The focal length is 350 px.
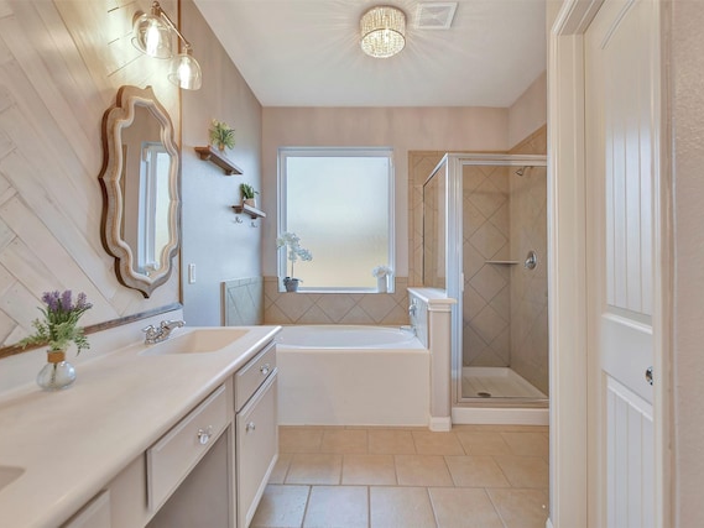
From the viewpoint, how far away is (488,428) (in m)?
2.41

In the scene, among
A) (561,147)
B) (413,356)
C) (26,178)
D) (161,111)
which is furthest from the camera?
(413,356)

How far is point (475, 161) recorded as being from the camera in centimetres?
267

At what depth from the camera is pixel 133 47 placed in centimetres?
147

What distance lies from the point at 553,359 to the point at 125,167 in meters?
1.83

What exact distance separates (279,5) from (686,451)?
101 inches

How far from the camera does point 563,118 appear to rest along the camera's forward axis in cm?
128

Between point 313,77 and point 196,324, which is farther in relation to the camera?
point 313,77

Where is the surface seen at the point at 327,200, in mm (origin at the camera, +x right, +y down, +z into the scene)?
(-249, -650, 3580)

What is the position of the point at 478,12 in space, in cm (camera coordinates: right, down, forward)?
(76, -151, 206)

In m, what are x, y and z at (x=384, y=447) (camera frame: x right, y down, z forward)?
(0.21, 1.16, 2.18)

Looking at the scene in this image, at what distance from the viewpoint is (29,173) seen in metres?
1.01

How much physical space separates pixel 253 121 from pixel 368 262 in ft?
5.57

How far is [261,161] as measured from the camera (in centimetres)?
341

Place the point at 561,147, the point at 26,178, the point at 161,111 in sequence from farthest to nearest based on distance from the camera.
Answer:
the point at 161,111, the point at 561,147, the point at 26,178

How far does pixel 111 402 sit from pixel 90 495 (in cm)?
35

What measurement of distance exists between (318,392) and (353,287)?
1.30 meters

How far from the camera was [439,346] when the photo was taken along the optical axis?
2.42 metres

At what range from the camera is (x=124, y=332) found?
1.40 metres

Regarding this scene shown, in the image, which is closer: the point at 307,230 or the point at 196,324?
the point at 196,324

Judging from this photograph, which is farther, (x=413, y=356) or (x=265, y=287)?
(x=265, y=287)

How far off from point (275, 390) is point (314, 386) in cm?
79

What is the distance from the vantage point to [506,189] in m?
2.78
